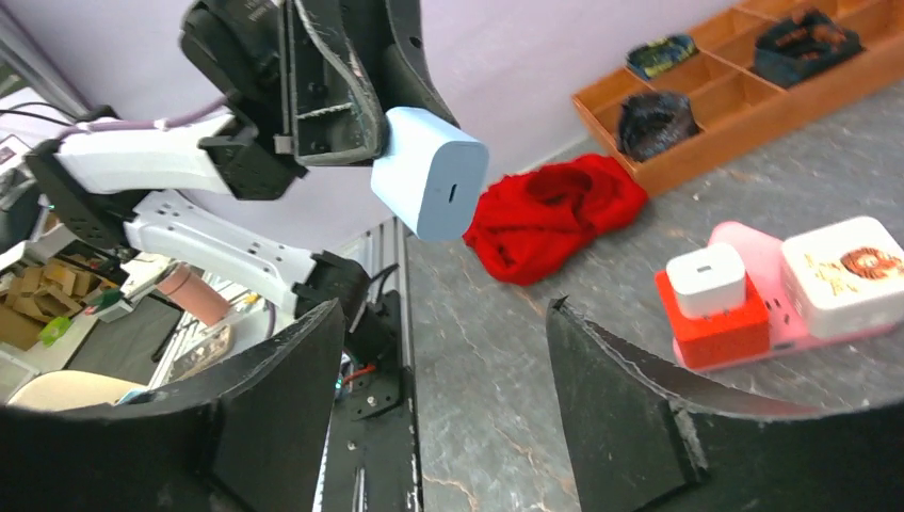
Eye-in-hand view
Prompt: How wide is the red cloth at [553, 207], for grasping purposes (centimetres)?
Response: 11.5 cm.

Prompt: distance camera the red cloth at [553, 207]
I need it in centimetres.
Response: 55.4 cm.

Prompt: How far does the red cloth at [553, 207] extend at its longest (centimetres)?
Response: 20.8 cm.

